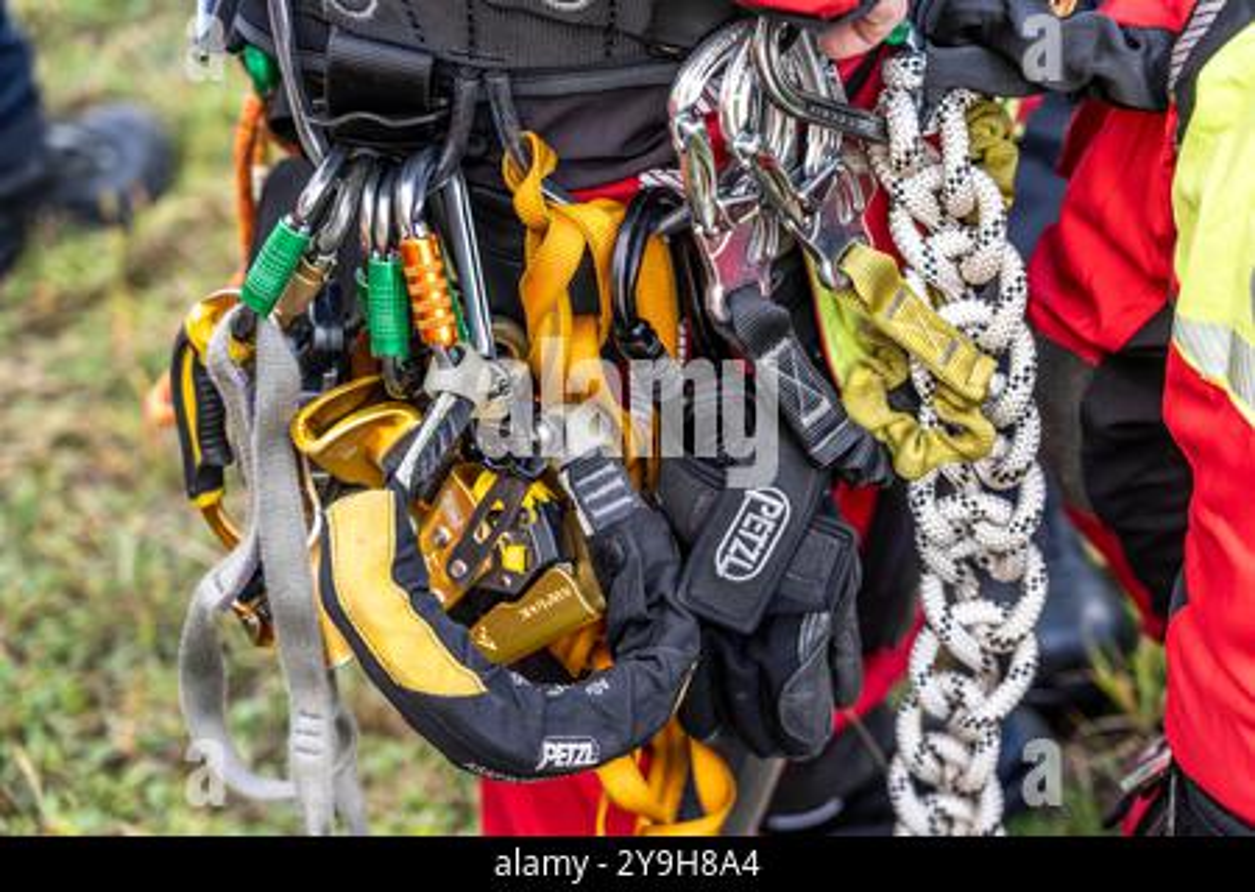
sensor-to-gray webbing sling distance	1.29m
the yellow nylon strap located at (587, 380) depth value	1.26m
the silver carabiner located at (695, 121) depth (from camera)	1.20m
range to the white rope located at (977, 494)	1.30m
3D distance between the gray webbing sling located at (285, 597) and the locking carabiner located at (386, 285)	0.16m
